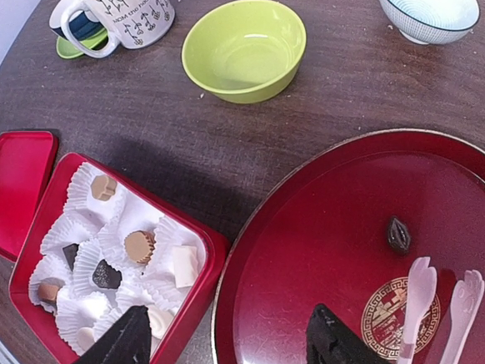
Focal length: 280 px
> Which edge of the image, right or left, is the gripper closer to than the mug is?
Right
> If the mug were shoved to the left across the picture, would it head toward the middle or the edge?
The edge
